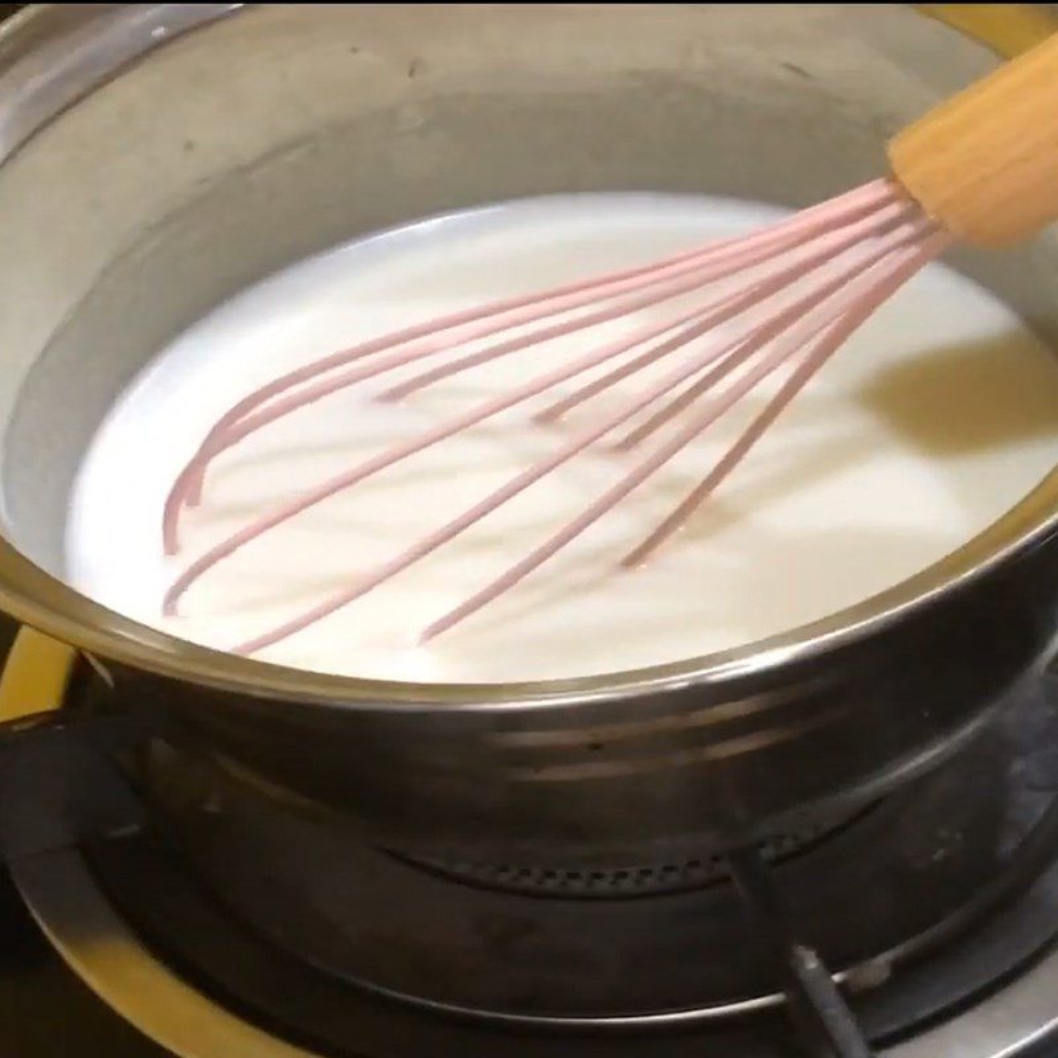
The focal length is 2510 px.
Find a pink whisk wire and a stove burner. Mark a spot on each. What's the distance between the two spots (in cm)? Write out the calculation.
Pink whisk wire: at (623, 292), depth ≈ 44.5 cm
Stove burner: at (615, 873), depth ≈ 42.2 cm
Gap in the image plane ≈ 10.0 cm
Depth gap = 44.5 - 42.2 = 2.3 cm
Distance = √(gap in the image plane² + depth gap²) = √(10.0² + 2.3²) = 10.3 cm
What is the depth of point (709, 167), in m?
0.565
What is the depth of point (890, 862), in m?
0.417
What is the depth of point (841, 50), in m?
0.521
